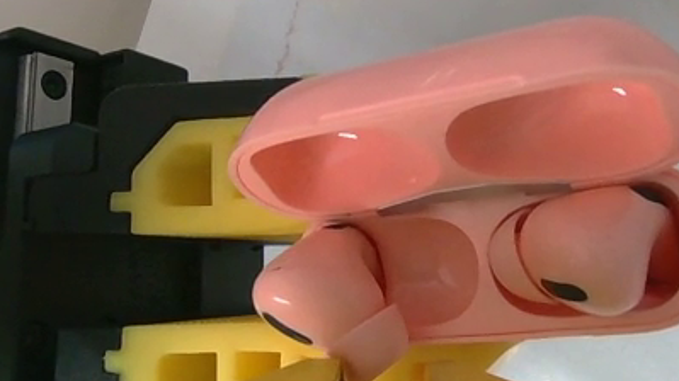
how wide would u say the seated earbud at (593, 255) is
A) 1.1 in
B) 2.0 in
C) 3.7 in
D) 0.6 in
D) 0.6 in
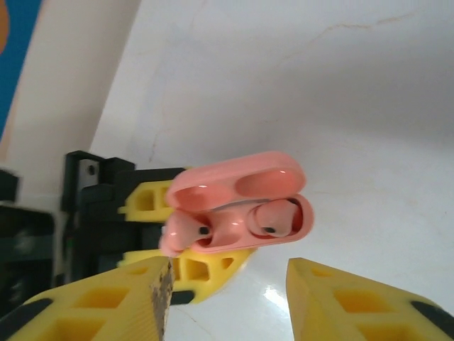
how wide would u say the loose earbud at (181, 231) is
0.8 in
